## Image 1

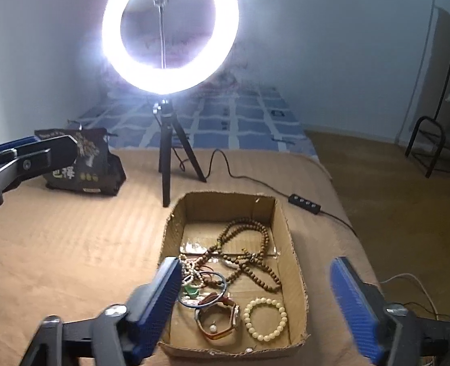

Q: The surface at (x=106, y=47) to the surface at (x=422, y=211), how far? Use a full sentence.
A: The distance from the surface at (x=106, y=47) to the surface at (x=422, y=211) is 146.9 cm.
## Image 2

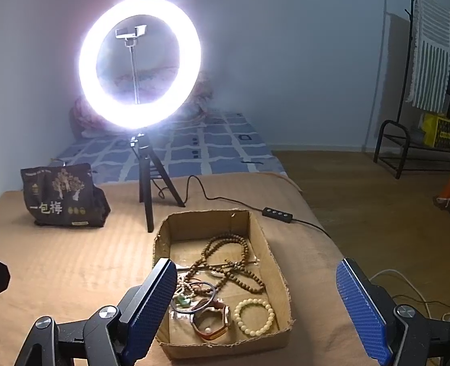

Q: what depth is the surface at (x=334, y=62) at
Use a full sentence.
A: The estimated depth of the surface at (x=334, y=62) from the camera is 159.7 cm.
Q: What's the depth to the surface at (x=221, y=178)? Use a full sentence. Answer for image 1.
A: From where the picture was taken, the surface at (x=221, y=178) is about 57.6 cm away.
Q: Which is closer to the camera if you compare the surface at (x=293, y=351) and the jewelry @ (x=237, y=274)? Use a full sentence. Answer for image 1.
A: From the camera's viewpoint, the closer of the surface at (x=293, y=351) and the jewelry @ (x=237, y=274) is the surface at (x=293, y=351).
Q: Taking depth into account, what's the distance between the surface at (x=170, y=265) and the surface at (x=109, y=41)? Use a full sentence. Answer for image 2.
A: The actual distance between the surface at (x=170, y=265) and the surface at (x=109, y=41) is close to 47.6 cm.
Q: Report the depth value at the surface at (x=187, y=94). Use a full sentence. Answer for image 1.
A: The scene depth at the surface at (x=187, y=94) is 118.0 cm.
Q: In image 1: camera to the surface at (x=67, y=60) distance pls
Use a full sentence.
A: The distance from the camera to the surface at (x=67, y=60) is 82.1 cm.
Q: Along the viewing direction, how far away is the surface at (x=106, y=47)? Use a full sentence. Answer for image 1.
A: The depth of the surface at (x=106, y=47) is 38.3 cm.
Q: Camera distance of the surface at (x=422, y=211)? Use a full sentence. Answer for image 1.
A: The distance between the lens and the surface at (x=422, y=211) is 100.5 cm.
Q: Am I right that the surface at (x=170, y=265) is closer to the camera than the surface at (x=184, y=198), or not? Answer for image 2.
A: yes
